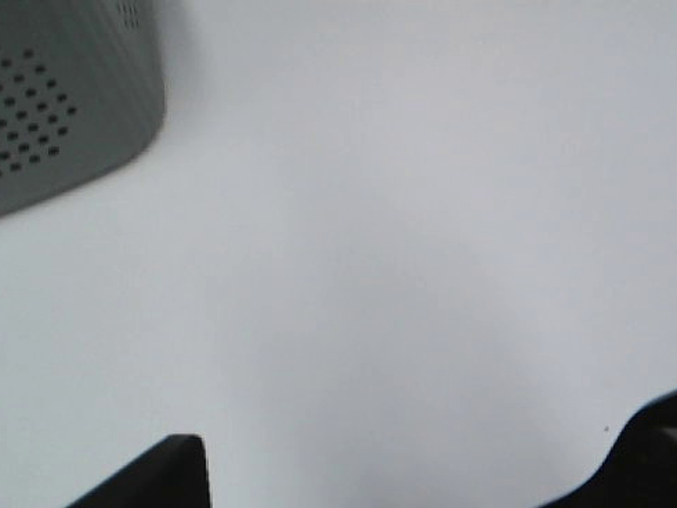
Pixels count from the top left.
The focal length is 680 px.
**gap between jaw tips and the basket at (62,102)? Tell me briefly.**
Roughly 12.3 inches.

